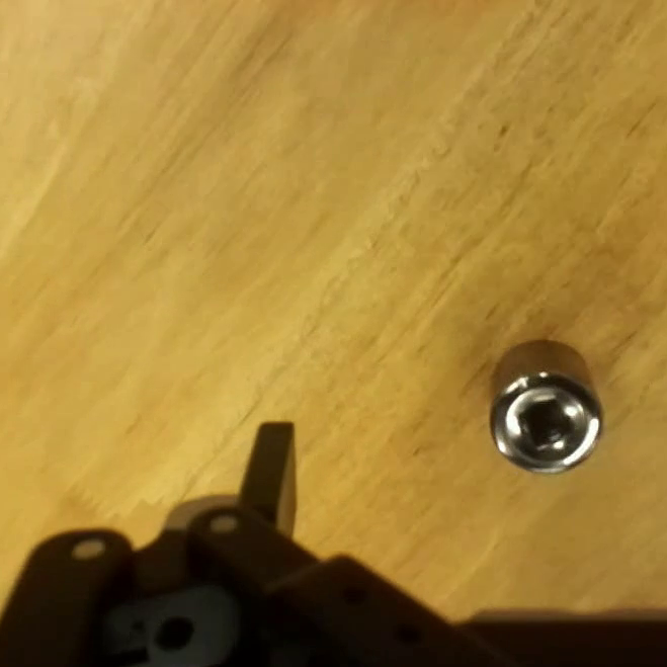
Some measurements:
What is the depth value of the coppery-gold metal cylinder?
19.0 cm
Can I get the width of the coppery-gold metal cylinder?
2.7 cm
